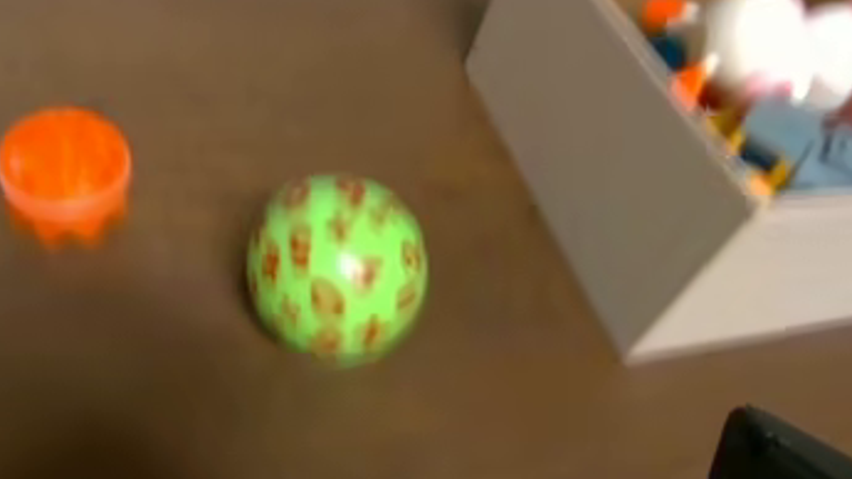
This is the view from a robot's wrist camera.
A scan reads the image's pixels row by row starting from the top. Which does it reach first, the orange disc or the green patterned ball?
The orange disc
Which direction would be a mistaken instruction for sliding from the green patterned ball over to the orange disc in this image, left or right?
Right
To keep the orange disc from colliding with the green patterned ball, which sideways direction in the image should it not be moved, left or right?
Right
